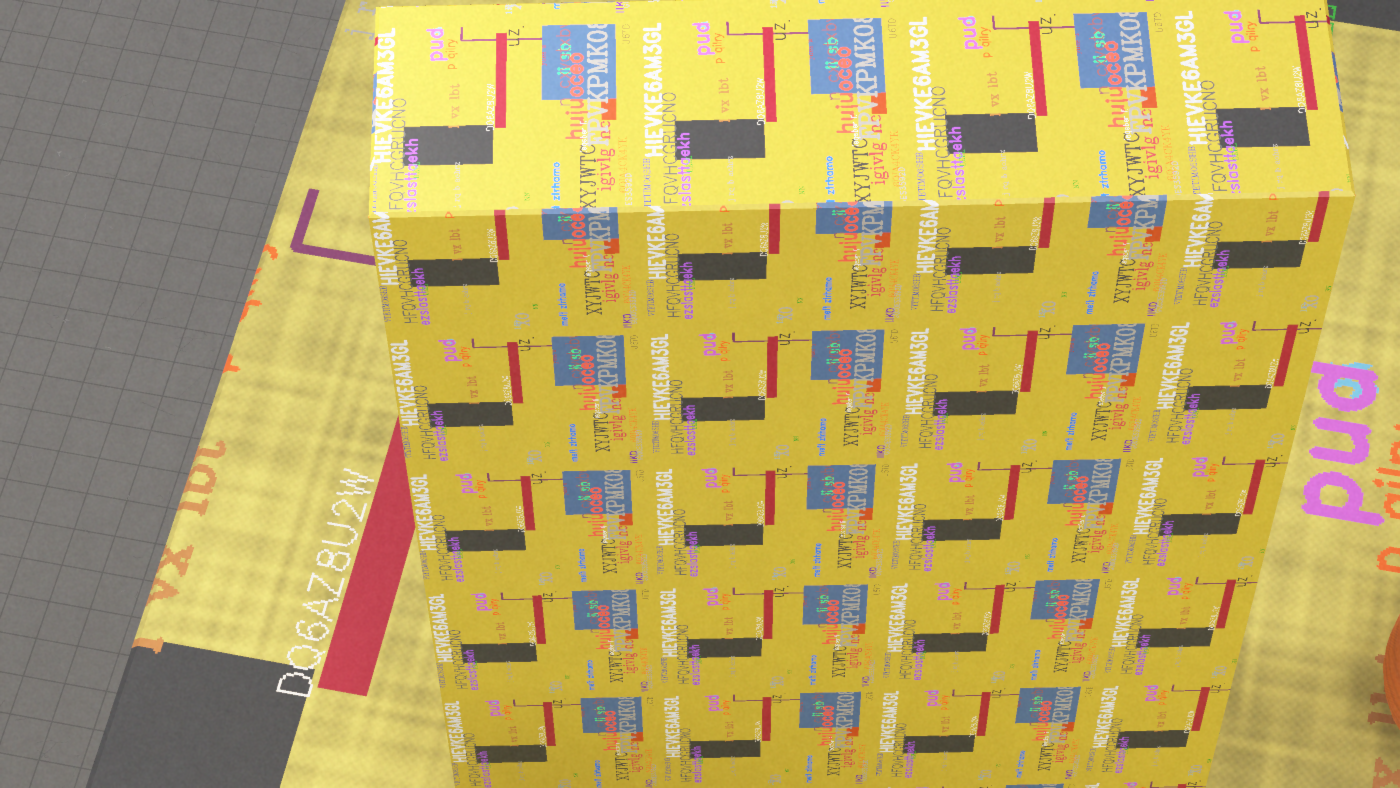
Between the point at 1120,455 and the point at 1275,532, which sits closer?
the point at 1120,455

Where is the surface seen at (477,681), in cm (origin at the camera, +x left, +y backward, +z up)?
(5.4, -85.9, -6.9)

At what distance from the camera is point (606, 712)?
0.87 metres

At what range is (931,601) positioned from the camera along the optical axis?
0.83m

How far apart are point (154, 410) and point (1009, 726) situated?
2.995 feet

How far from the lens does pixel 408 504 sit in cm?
98.2

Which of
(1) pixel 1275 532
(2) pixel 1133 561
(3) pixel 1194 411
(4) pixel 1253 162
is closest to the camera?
(4) pixel 1253 162

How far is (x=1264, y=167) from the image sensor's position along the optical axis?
2.288 ft

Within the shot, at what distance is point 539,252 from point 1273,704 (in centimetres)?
32.4

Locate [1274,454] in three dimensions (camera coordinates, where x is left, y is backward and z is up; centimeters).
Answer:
(-12.5, -77.7, -1.3)

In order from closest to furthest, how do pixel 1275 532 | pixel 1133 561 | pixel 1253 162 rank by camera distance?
pixel 1253 162
pixel 1133 561
pixel 1275 532

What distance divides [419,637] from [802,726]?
0.13m

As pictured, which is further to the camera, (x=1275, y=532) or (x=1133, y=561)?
(x=1275, y=532)

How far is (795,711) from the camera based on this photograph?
875 mm

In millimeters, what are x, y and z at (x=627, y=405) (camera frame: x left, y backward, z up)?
(15, -754, -2)

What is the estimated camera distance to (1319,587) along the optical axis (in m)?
0.97

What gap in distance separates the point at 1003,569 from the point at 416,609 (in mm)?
208

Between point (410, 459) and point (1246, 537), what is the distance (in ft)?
0.63

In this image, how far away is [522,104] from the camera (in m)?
0.71

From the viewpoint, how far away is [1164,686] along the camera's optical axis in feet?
2.85

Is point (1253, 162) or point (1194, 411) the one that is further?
point (1194, 411)

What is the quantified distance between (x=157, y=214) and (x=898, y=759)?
3.167 feet

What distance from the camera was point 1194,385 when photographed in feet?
2.47
